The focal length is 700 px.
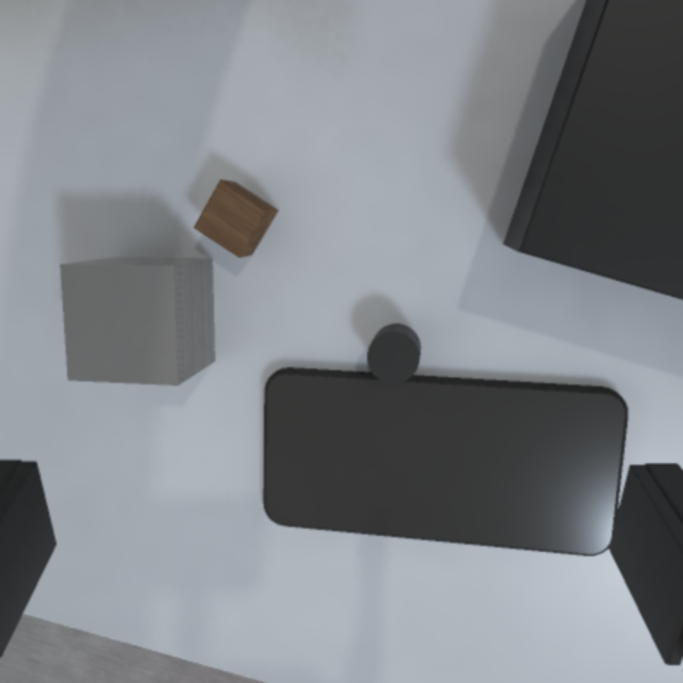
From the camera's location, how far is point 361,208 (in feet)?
1.013

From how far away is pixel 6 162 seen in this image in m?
0.327

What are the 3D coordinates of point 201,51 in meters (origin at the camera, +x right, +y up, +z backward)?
(-0.062, 0.128, -0.306)

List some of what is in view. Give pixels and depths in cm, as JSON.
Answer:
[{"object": "cap", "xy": [395, 353], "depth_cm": 29.5}, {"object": "phone", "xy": [444, 459], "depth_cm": 31.5}, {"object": "cube", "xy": [235, 219], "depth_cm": 29.3}]

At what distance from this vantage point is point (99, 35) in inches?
12.23

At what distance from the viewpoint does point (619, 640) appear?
328 mm

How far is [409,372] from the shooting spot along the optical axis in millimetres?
295

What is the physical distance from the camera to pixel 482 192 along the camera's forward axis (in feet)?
0.986

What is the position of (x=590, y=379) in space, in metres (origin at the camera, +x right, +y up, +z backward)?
(0.109, -0.017, -0.308)

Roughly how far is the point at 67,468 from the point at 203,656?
0.121 meters

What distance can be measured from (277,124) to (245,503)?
0.180 meters

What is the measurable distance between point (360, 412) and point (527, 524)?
90 mm

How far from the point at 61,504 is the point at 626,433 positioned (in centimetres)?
27.8

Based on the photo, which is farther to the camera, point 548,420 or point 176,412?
point 176,412

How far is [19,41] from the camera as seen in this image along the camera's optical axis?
31.6 cm

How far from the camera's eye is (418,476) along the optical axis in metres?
0.318
